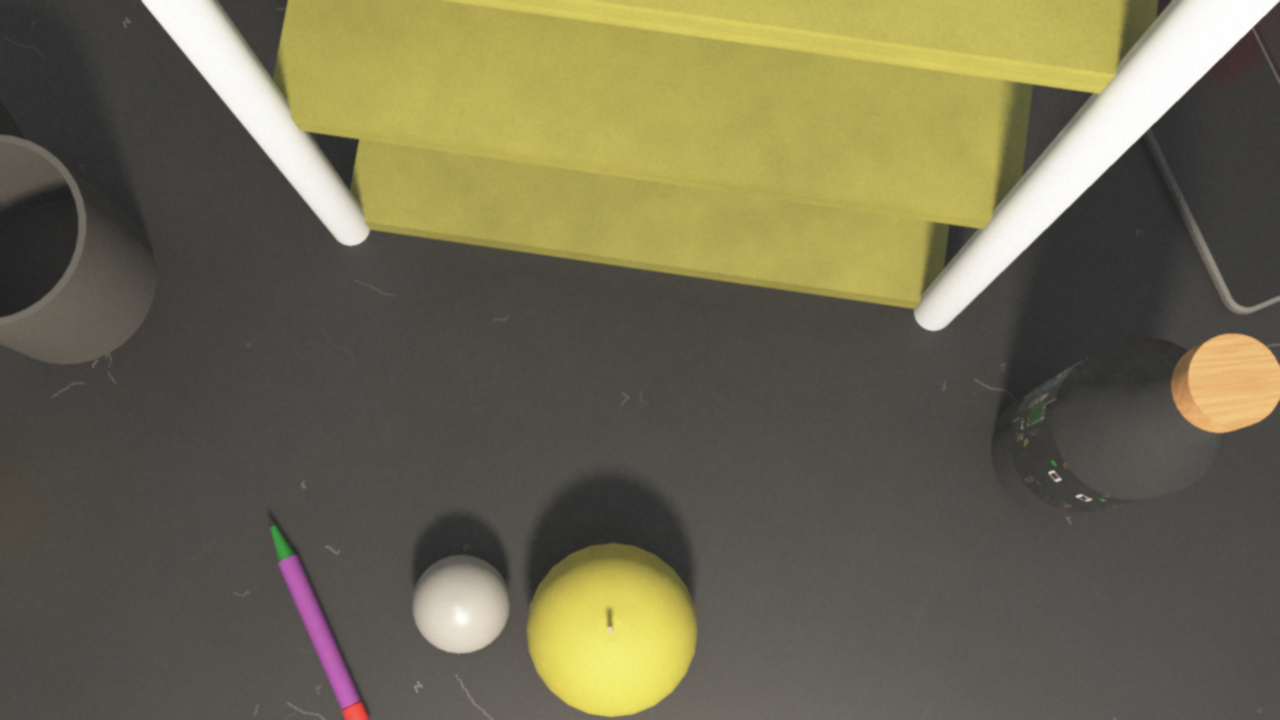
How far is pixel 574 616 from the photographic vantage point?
26.59 inches

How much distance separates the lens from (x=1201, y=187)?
76.2cm

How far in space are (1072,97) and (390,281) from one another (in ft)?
1.097

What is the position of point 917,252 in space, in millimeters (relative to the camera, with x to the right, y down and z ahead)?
(127, -49, 750)

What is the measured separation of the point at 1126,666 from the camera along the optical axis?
735mm

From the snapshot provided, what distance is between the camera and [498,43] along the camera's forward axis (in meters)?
0.601

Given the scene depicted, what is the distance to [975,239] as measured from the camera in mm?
619

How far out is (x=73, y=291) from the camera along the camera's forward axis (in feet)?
2.217

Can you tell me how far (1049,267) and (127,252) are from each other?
0.420 m

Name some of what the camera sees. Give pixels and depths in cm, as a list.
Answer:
- pen (318, 628): 73.0 cm

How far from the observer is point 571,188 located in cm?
75.5

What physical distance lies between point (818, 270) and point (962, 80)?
0.546 ft

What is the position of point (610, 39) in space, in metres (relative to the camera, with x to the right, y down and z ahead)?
(-0.011, -0.118, 0.601)

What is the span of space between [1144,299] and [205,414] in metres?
0.439

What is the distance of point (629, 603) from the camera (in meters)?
0.675

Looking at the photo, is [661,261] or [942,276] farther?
[661,261]

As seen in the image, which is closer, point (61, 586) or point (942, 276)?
point (942, 276)

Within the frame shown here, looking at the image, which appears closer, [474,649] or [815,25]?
[815,25]
